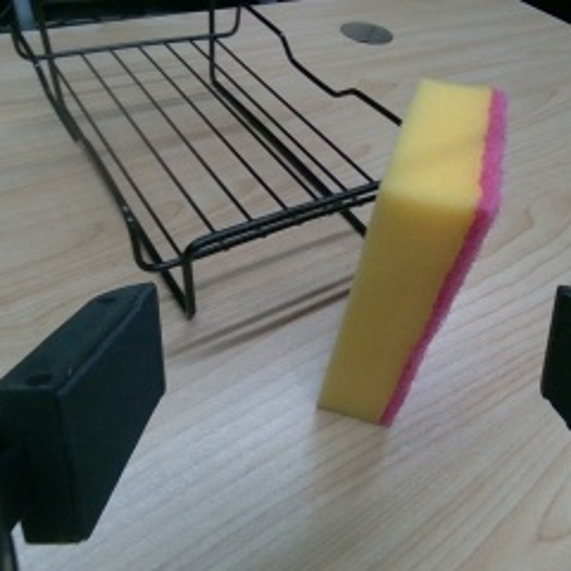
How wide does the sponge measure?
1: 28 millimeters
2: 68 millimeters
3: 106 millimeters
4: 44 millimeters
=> 1
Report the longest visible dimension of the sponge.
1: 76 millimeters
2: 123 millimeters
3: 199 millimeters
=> 2
